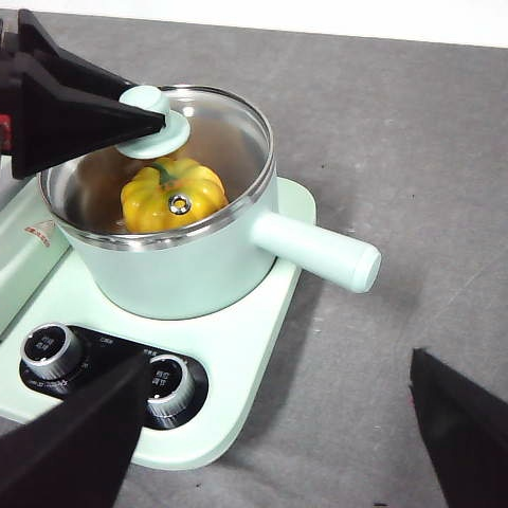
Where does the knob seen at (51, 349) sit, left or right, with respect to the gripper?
left
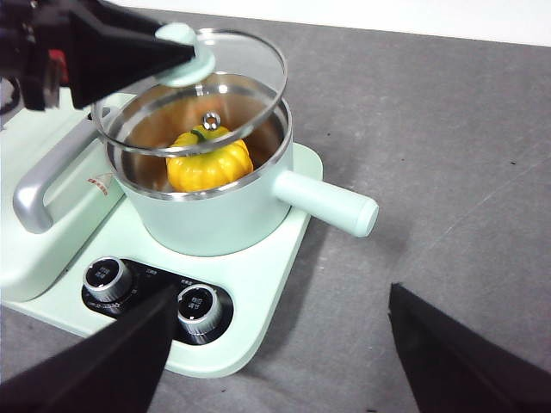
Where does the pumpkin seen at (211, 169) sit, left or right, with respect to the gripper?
left
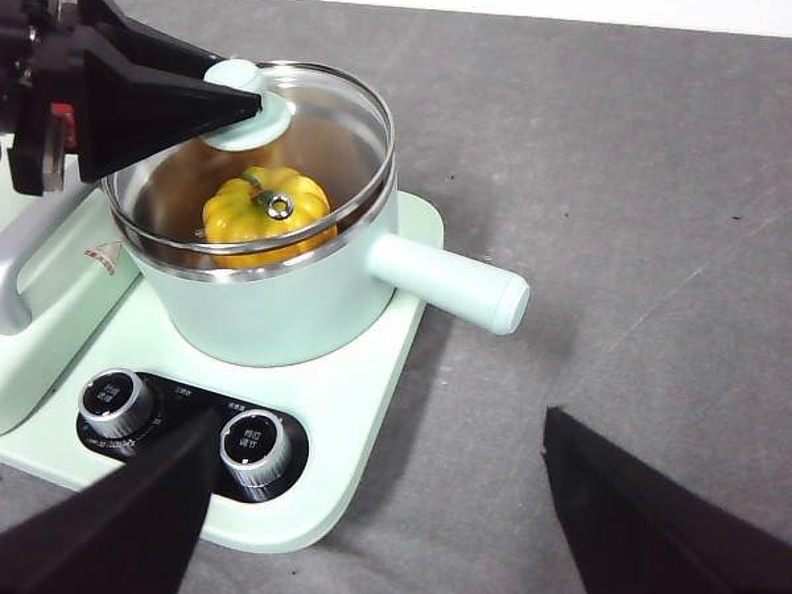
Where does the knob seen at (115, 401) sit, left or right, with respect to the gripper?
left
